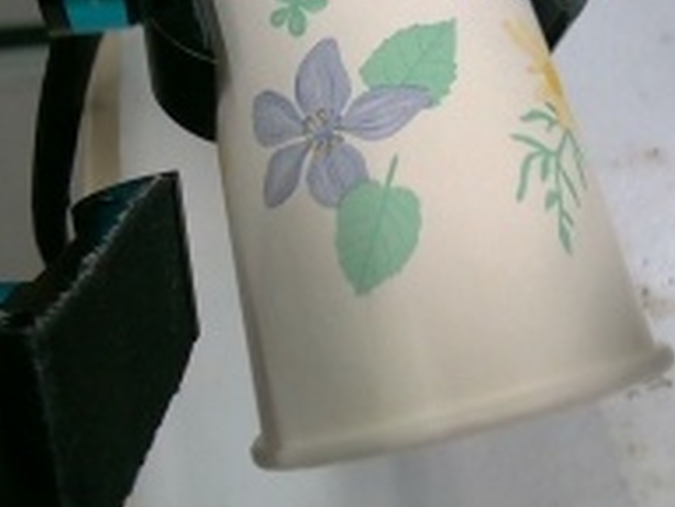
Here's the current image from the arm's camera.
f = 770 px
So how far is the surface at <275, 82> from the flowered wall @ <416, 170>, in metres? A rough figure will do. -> About 0.03 metres
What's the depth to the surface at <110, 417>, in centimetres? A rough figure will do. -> About 8 centimetres
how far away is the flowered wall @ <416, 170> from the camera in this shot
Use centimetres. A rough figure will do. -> About 11 centimetres
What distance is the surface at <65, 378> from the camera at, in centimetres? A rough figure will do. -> About 7 centimetres
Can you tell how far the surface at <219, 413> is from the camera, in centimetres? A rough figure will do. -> About 24 centimetres
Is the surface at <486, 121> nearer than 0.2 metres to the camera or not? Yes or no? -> Yes
